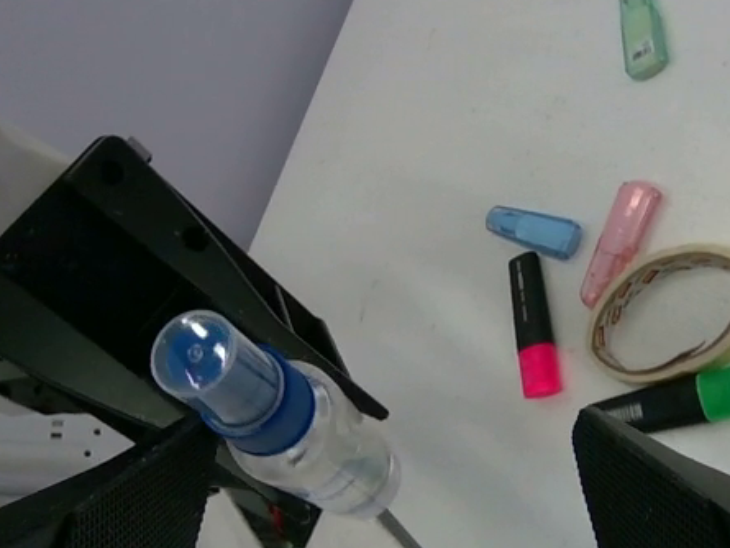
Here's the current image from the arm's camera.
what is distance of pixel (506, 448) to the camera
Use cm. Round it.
~44 cm
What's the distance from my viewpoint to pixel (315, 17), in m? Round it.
~0.82 m
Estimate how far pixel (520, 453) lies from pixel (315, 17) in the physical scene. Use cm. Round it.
~61 cm
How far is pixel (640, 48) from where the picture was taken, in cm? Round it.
~43 cm
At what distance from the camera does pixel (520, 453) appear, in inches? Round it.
~17 in
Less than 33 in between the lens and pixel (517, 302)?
yes
